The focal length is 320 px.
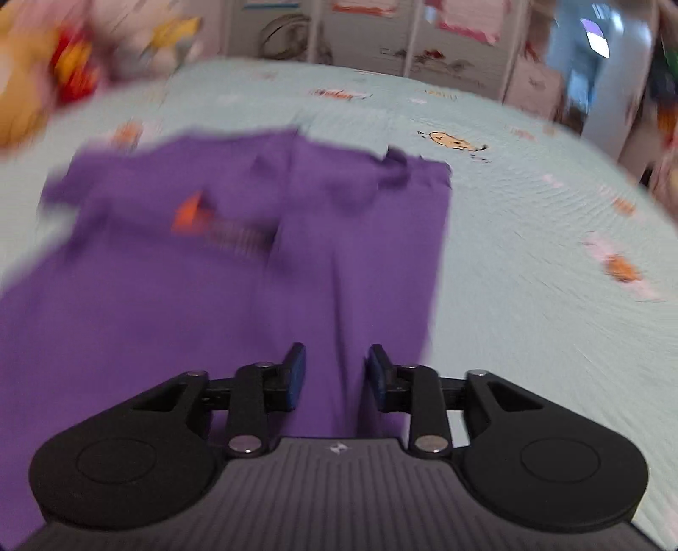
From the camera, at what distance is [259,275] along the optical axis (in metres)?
0.197

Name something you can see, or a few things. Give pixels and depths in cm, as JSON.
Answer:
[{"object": "bed", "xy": [530, 263], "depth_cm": 26.6}]

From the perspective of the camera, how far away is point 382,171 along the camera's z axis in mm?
302

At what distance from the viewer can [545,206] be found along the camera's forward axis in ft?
1.238

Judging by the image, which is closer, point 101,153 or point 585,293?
point 585,293

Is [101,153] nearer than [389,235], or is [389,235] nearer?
[389,235]

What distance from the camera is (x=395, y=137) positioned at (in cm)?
46.8

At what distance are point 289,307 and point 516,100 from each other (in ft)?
7.531

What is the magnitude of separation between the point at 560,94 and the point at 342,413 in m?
2.465

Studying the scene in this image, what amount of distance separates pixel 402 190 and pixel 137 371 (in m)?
0.265

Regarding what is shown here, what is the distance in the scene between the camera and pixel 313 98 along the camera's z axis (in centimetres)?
61.3

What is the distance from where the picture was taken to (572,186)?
0.481 meters

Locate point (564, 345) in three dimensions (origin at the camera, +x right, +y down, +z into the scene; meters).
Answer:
(0.171, 0.052, 0.195)

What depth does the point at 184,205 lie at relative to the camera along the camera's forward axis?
0.793ft

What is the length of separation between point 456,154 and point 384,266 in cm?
34.3

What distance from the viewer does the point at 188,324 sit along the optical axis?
16.6 cm

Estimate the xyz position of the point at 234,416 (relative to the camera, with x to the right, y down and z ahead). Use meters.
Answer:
(-0.025, 0.032, 0.065)

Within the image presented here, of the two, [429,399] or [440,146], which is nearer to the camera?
[429,399]
